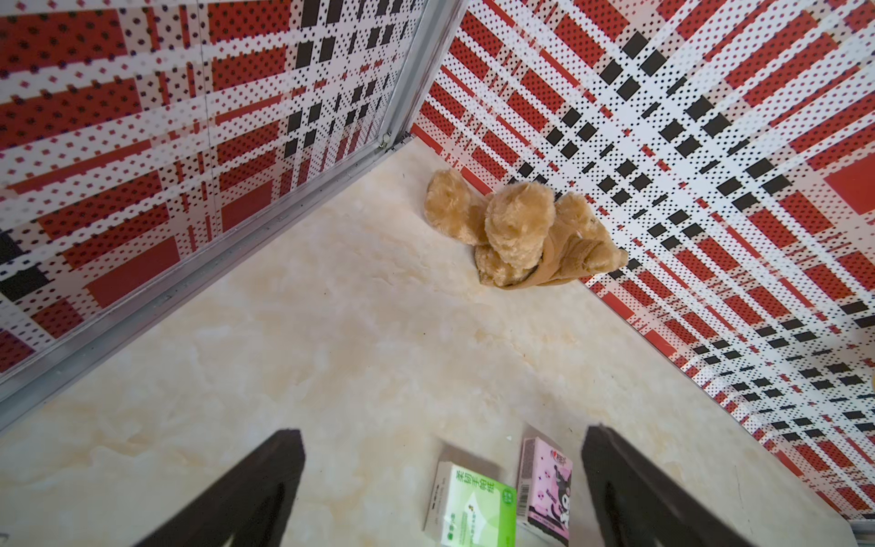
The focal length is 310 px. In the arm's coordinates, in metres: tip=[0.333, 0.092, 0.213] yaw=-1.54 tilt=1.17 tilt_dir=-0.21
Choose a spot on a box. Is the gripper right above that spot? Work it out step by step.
Box: at (472, 504)
Where the gripper would land: (314, 485)
Error right in the image ~ 0.128 m
Error up in the image ~ -0.011 m
Image right, in the arm's axes = (cos(yaw), sin(yaw)) = (cos(-1.54), sin(-1.54)) = (0.031, -1.000)
Image up, in the arm's axes = (-sin(yaw), cos(yaw)) = (1.000, 0.031)
Move = error right * image right + error up * image up = 0.128 * (0.031, -1.000) + (-0.011) * (1.000, 0.031) = (-0.007, -0.128) m
Target = tip + move = (0.333, 0.092) + (-0.007, -0.128) = (0.326, -0.036) m
Length of the move = sqrt((-0.007)**2 + (-0.128)**2) = 0.128 m
Lined up (within 0.02 m)? 0.128 >= 0.02, so no
